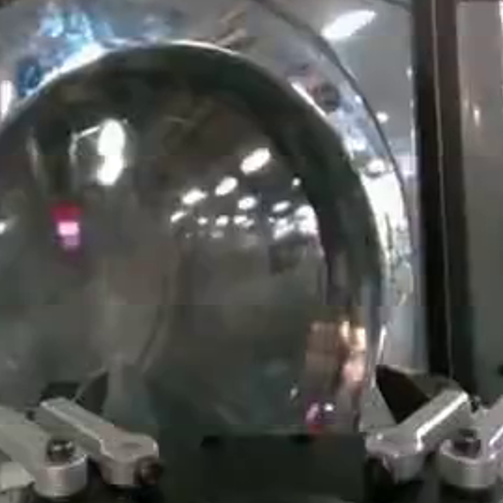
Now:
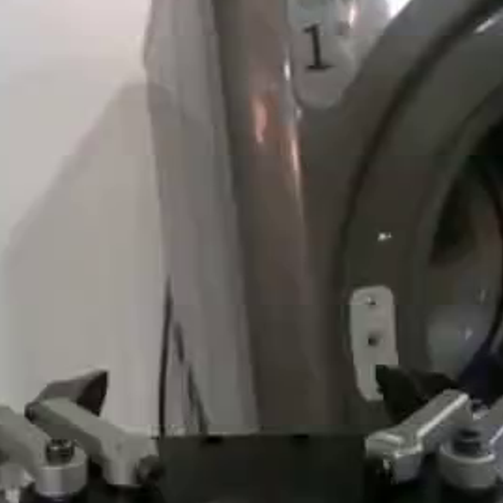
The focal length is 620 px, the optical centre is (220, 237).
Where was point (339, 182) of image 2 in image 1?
out of view
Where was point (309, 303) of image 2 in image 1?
out of view
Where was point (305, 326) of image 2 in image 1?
out of view
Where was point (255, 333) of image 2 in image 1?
out of view
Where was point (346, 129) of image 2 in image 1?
out of view
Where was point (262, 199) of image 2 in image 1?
out of view
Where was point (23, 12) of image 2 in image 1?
out of view
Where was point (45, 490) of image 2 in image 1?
on the gripper
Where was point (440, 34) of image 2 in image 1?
out of view
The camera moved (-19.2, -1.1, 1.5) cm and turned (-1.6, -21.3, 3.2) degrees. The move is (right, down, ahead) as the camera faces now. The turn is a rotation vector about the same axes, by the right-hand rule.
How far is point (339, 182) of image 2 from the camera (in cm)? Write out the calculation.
In image 1: out of view, so can't triangulate
Estimated depth ≈ 42.8 cm
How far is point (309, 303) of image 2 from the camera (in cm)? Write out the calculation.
In image 1: out of view, so can't triangulate
Estimated depth ≈ 42.9 cm
